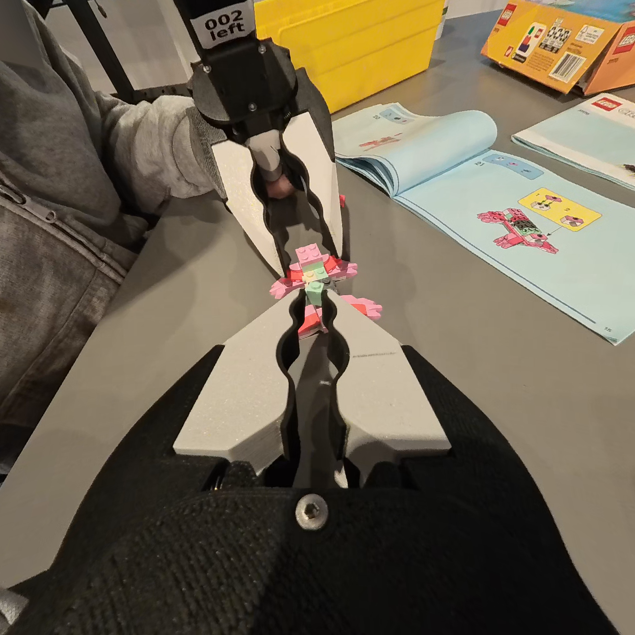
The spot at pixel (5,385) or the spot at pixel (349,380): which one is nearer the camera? The spot at pixel (349,380)
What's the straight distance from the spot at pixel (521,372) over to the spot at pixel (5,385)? 33.4 cm
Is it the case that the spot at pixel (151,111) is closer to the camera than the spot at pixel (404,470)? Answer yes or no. No
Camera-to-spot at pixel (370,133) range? 34.9 cm
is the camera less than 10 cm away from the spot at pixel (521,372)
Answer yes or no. No
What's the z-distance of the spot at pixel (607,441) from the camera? 13.7 cm
